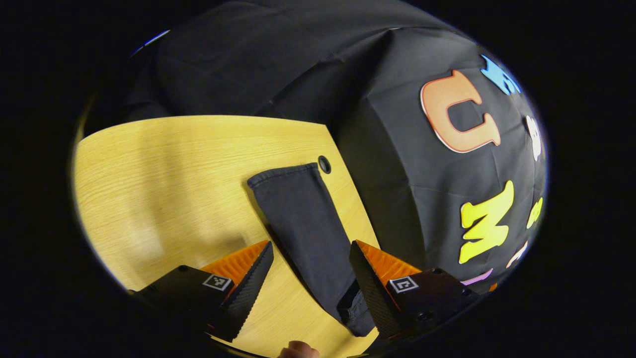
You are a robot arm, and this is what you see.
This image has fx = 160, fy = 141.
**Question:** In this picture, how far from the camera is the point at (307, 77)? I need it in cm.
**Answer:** About 46 cm.

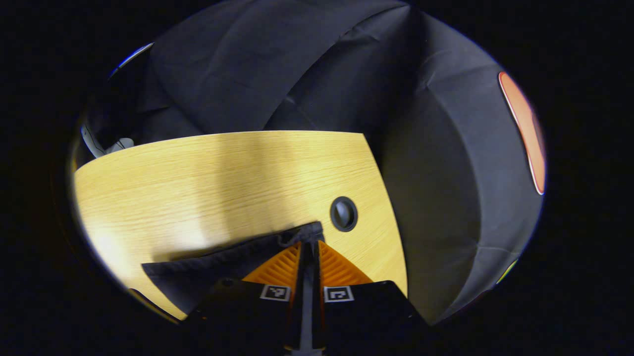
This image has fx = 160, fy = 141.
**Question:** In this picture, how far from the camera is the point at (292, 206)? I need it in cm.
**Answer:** About 18 cm.

